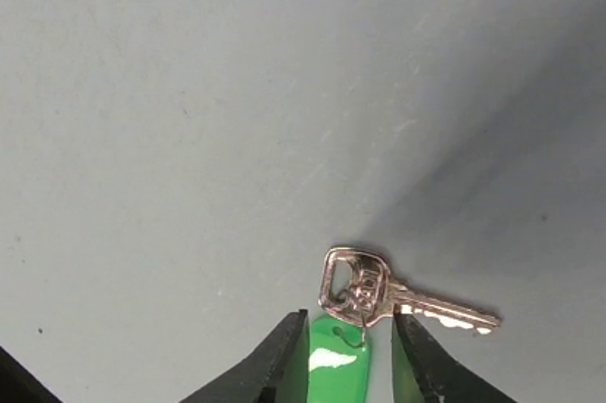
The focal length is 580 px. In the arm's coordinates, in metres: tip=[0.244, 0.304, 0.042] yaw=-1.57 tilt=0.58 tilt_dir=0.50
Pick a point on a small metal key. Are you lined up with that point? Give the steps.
Small metal key: pixel (371, 296)
Going straight down, the gripper lands at: (373, 285)
Gap right in the picture ≈ -0.001 m
Gap up in the picture ≈ -0.004 m
Picture right, in the arm's axes = (cos(yaw), sin(yaw)) = (cos(-1.57), sin(-1.57)) = (0.001, -1.000)
Picture up, in the arm's axes = (-sin(yaw), cos(yaw)) = (1.000, 0.001)
Move = gap right × picture right + gap up × picture up = -0.001 × (0.001, -1.000) + (-0.004) × (1.000, 0.001) = (-0.004, 0.001) m
New position = tip + move = (0.244, 0.304) + (-0.004, 0.001) = (0.240, 0.305) m
Length of the move = √((-0.004)² + 0.001²) = 0.004 m
Lined up (within 0.02 m)? 0.004 < 0.02, so yes
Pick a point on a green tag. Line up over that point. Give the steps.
Green tag: pixel (339, 361)
Going straight down, the gripper lands at: (373, 285)
Gap right in the picture ≈ -0.011 m
Gap up in the picture ≈ -0.027 m
Picture right, in the arm's axes = (cos(yaw), sin(yaw)) = (cos(-1.57), sin(-1.57)) = (0.001, -1.000)
Picture up, in the arm's axes = (-sin(yaw), cos(yaw)) = (1.000, 0.001)
Move = gap right × picture right + gap up × picture up = -0.011 × (0.001, -1.000) + (-0.027) × (1.000, 0.001) = (-0.027, 0.011) m
New position = tip + move = (0.244, 0.304) + (-0.027, 0.011) = (0.217, 0.315) m
Length of the move = √((-0.027)² + 0.011²) = 0.029 m
Lined up before the move (within 0.02 m)? 0.029 ≥ 0.02, so no
